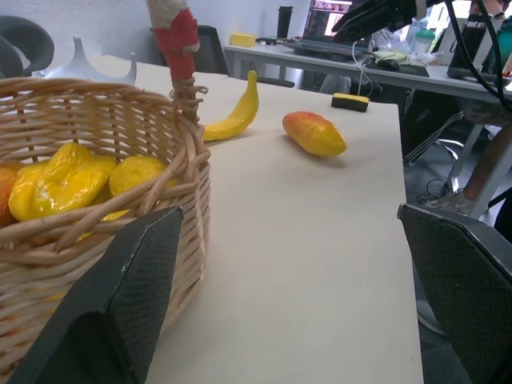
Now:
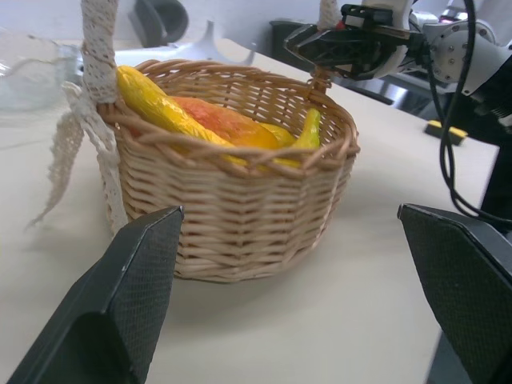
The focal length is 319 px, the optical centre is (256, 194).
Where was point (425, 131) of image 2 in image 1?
[331, 105]
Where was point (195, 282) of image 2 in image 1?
hidden
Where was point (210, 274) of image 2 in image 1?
hidden
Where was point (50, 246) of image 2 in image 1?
out of view
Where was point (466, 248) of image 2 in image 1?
on the gripper
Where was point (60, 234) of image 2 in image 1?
out of view
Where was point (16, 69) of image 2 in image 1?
out of view
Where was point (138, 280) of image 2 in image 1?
on the gripper
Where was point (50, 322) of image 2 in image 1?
on the gripper
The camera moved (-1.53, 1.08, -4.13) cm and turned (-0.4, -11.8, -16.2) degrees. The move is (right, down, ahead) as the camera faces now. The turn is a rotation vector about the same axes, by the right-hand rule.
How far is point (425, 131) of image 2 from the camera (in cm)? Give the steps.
In image 1: (331, 105)
Lens distortion: small
With the camera's turn undone = (331, 105) rotated by (0.4, 11.8, 16.2) degrees = (429, 131)
Disparity in x = 429 - 425 = 4 px, too small to triangulate
Estimated depth: about 62.5 cm
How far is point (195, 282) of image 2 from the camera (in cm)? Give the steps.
In image 1: hidden, so can't triangulate
Estimated depth: about 22.3 cm
